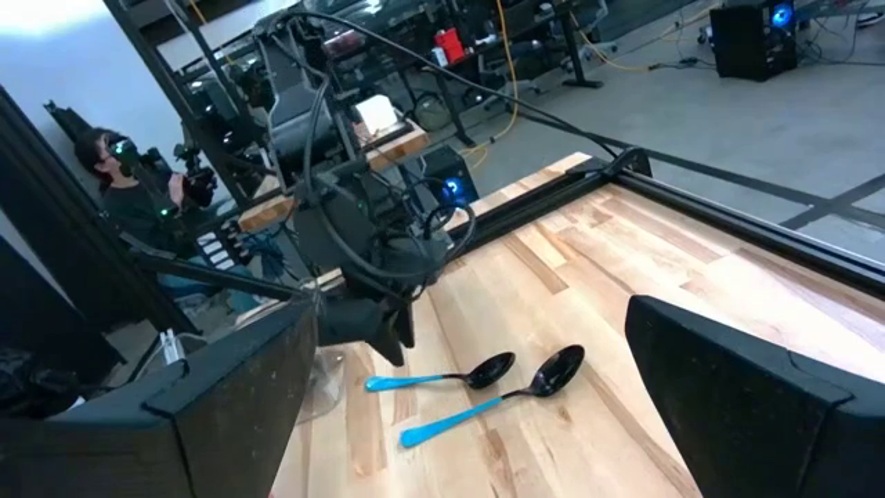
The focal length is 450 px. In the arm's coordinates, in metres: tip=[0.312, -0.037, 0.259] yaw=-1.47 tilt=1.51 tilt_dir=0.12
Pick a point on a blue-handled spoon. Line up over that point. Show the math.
Blue-handled spoon: at (557, 371)
Going straight down, the gripper lands: below the image
Offset right in the image: about 0.002 m
Offset up in the image: about 0.254 m
Image right, in the arm's axes = (cos(yaw), sin(yaw)) = (cos(-1.47), sin(-1.47)) = (0.101, -0.995)
Image up, in the arm's axes = (-sin(yaw), cos(yaw)) = (0.995, 0.101)
Move = offset right * image right + offset up * image up = 0.002 * (0.101, -0.995) + 0.254 * (0.995, 0.101) = (0.253, 0.024) m
Goal = tip + move = (0.312, -0.037) + (0.253, 0.024) = (0.565, -0.013) m
Distance to move = sqrt(0.253^2 + 0.024^2) = 0.254 m
Lined up to begin with (within 0.02 m)? 0.254 >= 0.02, so no
